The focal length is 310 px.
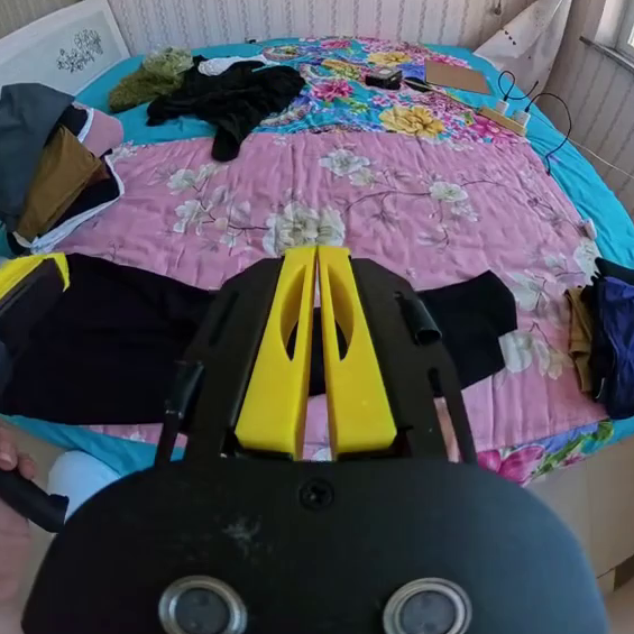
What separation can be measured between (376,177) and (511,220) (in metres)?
0.356

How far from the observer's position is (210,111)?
86.2 cm

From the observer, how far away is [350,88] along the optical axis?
3.212 feet

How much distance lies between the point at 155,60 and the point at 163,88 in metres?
0.213

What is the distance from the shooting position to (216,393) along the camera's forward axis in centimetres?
7.2

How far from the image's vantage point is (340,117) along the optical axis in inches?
34.66

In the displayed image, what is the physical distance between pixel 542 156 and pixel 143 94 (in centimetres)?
157.9

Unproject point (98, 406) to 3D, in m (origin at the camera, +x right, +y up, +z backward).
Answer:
(-0.382, -0.178, -0.478)

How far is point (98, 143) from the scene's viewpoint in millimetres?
566

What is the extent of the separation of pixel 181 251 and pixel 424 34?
1.862 meters

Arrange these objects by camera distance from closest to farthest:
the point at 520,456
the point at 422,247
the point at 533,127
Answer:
the point at 520,456 < the point at 422,247 < the point at 533,127

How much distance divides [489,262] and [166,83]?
1.405 m

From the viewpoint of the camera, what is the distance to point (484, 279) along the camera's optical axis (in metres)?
0.569

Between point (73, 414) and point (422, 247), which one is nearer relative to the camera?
point (73, 414)

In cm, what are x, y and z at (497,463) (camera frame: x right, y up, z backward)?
(29.5, -26.0, -45.8)

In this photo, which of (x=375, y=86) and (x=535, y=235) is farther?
(x=375, y=86)

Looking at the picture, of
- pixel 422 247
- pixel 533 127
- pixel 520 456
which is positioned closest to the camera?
pixel 520 456

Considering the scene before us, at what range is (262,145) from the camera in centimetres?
79.6

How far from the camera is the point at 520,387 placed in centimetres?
48.5

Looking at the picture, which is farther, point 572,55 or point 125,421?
point 572,55

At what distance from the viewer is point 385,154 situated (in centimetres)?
76.8

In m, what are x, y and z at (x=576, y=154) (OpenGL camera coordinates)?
(0.936, 0.518, -0.780)

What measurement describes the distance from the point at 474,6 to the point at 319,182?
5.524ft
